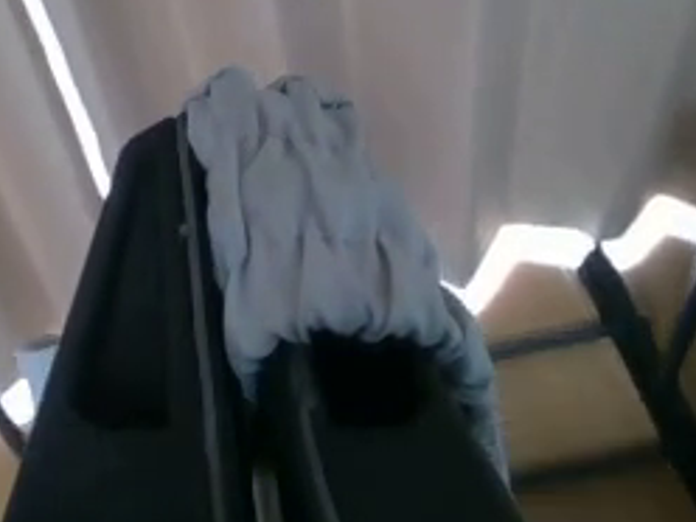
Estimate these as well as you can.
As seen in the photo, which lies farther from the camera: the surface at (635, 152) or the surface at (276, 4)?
the surface at (635, 152)

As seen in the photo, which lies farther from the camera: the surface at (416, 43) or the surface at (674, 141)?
the surface at (674, 141)

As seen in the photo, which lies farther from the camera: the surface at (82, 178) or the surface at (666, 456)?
the surface at (666, 456)

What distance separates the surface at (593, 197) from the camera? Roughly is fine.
1.27 m

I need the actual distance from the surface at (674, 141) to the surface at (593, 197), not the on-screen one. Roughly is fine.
0.12 m

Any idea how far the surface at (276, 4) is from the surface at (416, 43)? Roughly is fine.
0.18 m

